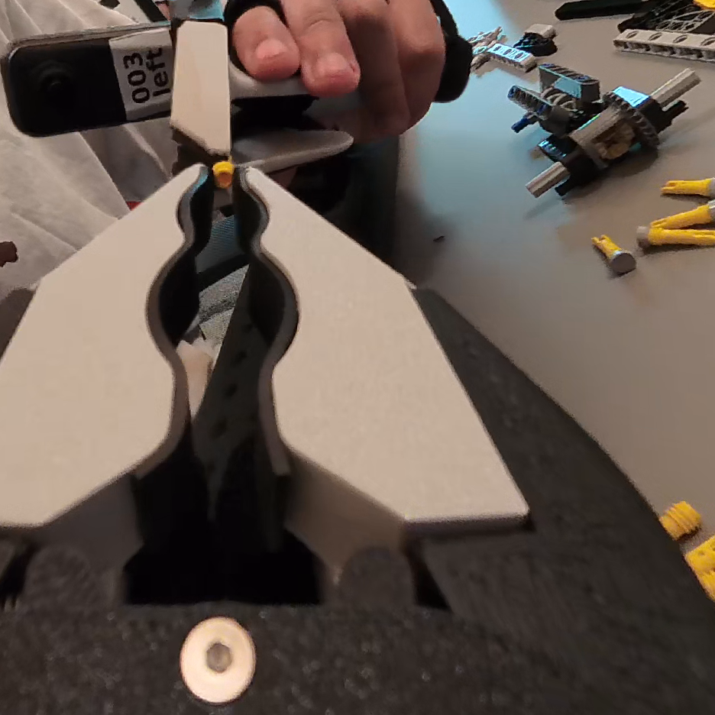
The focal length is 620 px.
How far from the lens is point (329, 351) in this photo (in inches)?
3.43

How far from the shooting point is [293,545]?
207 mm

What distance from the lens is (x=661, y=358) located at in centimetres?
20.8

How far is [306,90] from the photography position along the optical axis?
0.593 feet

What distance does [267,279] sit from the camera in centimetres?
9.9

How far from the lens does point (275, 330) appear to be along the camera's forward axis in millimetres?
105

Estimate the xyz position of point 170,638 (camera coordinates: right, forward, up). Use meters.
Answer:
(-0.016, 0.054, -0.023)

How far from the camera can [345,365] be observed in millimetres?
85

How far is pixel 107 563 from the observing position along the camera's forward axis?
2.85 inches

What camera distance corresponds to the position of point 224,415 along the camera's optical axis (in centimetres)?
27.7
